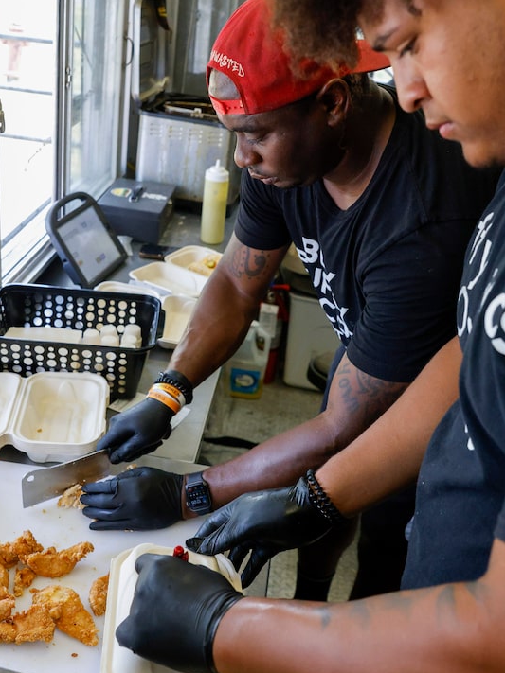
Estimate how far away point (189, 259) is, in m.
2.824
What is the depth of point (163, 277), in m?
2.652
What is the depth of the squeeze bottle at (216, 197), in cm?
302.1
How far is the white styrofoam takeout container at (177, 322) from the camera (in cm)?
236.3
